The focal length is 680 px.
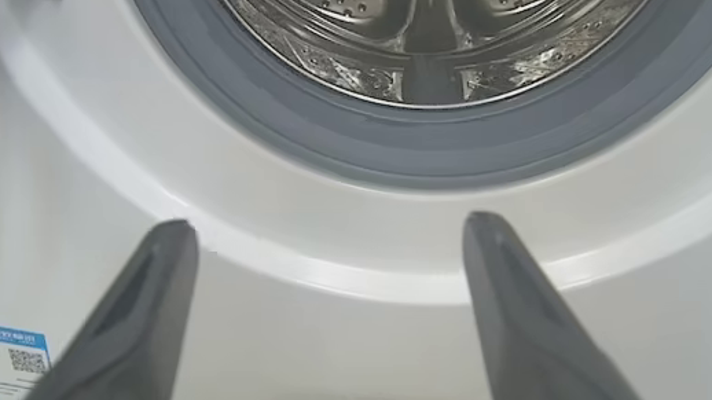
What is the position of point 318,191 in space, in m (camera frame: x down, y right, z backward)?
(-0.005, -0.023, -0.406)

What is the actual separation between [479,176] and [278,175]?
11.5 cm

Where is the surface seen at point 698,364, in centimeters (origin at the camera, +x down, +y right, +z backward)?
(10.7, 22.3, -46.5)

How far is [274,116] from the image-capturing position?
37.1 centimetres

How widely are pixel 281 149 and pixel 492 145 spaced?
0.117 meters

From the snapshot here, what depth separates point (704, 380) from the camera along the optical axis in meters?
0.475

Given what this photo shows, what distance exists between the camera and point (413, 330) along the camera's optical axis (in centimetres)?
45.4

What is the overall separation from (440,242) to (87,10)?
24.1cm

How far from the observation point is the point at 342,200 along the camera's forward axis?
0.410m

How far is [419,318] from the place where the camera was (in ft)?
1.466

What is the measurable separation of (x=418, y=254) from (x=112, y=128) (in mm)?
197

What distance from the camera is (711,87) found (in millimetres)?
351

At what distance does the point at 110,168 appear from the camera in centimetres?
38.4

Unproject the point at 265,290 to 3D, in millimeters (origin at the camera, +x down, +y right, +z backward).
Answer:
(55, -56, -436)

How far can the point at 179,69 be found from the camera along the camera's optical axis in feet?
1.152

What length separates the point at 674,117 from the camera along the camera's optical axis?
0.364m
